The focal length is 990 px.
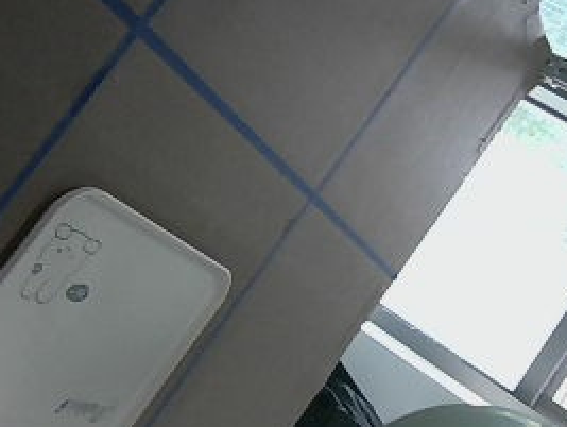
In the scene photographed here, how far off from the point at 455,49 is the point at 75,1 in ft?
1.976

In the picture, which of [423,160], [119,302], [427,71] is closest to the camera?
[119,302]

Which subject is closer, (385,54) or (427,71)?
(385,54)

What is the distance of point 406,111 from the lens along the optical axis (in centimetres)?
112.8

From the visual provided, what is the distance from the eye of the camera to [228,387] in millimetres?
1150

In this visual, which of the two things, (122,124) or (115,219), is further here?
(115,219)

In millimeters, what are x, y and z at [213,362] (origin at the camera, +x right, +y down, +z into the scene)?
(-74, 160, 1081)

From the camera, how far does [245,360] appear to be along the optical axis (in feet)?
3.747

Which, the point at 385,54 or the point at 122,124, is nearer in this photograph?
the point at 122,124

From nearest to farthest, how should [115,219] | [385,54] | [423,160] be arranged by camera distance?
[115,219], [385,54], [423,160]

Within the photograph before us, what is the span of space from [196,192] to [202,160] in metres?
0.033

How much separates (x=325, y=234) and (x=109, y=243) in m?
0.376

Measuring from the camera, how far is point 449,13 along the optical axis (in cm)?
107.1

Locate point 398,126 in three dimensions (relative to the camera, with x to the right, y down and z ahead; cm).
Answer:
(13.2, -10.1, 112.8)

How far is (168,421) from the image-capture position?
107.3cm

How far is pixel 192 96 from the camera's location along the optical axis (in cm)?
79.2

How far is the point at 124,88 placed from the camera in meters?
0.723

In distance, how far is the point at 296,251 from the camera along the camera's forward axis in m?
1.093

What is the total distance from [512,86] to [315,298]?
16.85 inches

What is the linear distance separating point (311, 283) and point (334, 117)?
0.257 meters

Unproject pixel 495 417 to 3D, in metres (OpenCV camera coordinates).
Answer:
(0.038, 0.037, 0.176)

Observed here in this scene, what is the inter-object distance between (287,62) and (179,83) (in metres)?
0.137

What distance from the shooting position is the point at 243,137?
34.80 inches
